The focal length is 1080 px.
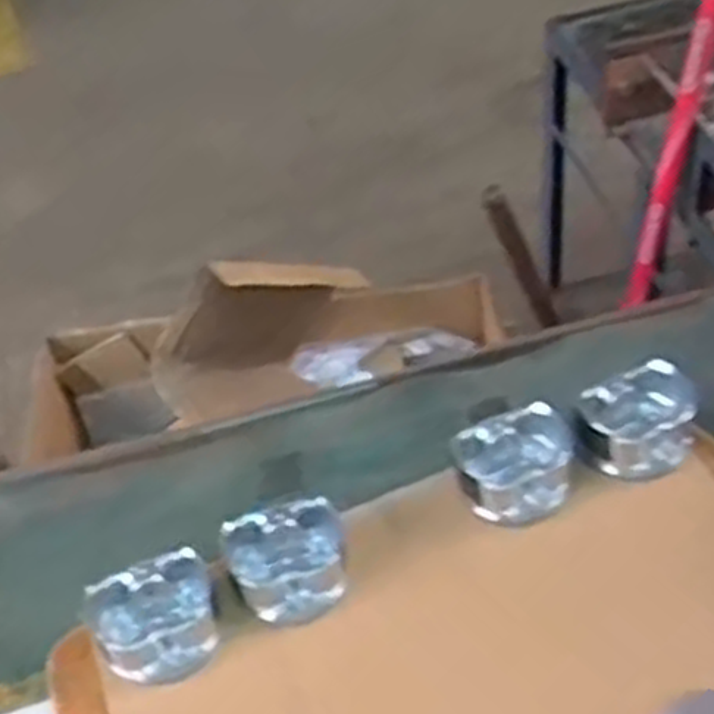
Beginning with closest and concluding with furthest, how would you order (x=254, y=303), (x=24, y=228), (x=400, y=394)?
(x=400, y=394)
(x=254, y=303)
(x=24, y=228)

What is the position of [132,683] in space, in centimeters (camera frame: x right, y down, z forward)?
(-14.7, 21.4, 70.8)

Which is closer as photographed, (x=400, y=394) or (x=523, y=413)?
(x=523, y=413)

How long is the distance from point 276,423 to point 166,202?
4.957 feet

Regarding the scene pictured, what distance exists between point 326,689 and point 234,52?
5.923 feet

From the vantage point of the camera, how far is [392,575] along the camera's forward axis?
2.443 feet

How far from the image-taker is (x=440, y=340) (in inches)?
53.59

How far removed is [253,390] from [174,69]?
1.167 metres

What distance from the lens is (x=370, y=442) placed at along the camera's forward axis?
846 millimetres

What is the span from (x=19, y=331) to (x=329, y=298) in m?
1.018

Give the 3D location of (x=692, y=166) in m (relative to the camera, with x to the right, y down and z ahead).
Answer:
(0.347, -0.196, 1.118)

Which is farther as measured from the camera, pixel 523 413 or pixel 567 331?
pixel 567 331

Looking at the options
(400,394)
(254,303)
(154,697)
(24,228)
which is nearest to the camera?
(154,697)

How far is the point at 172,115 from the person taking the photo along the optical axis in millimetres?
2251

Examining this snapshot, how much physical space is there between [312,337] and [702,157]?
508 millimetres

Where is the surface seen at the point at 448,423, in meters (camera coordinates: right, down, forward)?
(0.073, 0.053, 0.861)

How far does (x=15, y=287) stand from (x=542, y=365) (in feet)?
4.847

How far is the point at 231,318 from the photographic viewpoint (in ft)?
4.164

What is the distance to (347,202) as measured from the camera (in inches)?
93.09

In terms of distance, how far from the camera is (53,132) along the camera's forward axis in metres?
2.152

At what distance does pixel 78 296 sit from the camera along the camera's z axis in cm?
216.6

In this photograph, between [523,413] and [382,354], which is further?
[382,354]

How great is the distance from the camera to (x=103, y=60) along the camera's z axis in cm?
220.5
